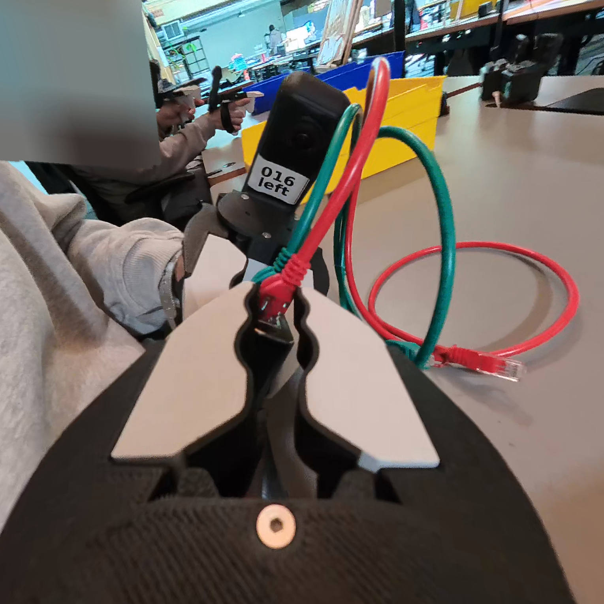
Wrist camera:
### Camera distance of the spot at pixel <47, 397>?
0.192 meters

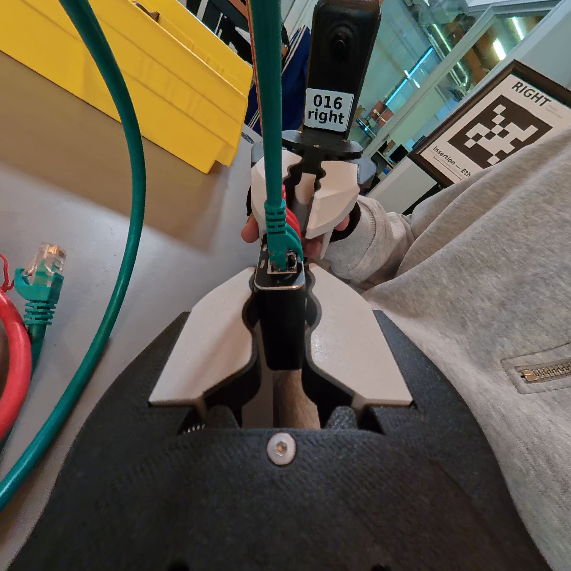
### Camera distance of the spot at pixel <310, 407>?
0.199 meters

